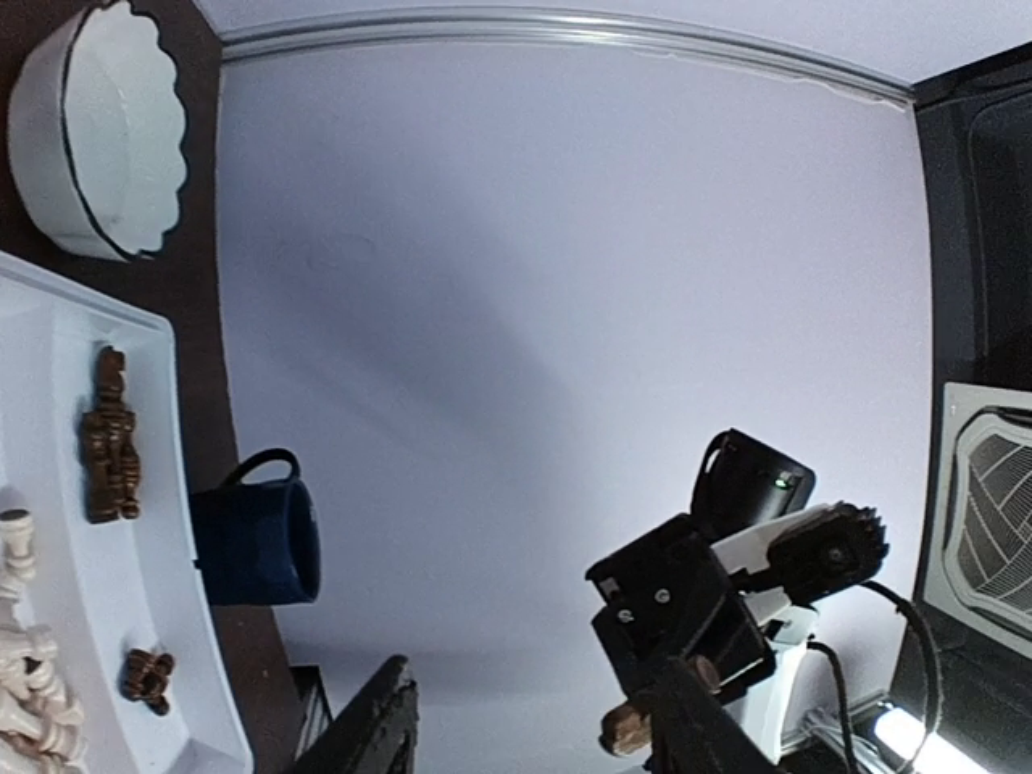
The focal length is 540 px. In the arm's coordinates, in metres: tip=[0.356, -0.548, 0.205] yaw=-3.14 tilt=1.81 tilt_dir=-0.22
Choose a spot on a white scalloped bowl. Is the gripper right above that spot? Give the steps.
White scalloped bowl: pixel (99, 129)
Spot straight below the gripper: left of the image
Offset right in the image: about -0.263 m (as if seen from straight overhead; perspective puts the point's pixel right of the landing spot)
Offset up in the image: about -0.096 m
Image right, in the arm's axes = (cos(yaw), sin(yaw)) = (cos(-3.14), sin(-3.14)) = (-1.000, -0.002)
Image up, in the arm's axes = (-sin(yaw), cos(yaw)) = (0.002, -1.000)
Move = offset right * image right + offset up * image up = -0.263 * (-1.000, -0.002) + (-0.096) * (0.002, -1.000) = (0.263, 0.097) m
Goal = tip + move = (0.356, -0.548) + (0.263, 0.097) = (0.619, -0.451) m
Length of the move = sqrt(0.263^2 + 0.097^2) = 0.280 m
Lined up (within 0.02 m)? 0.280 >= 0.02, so no
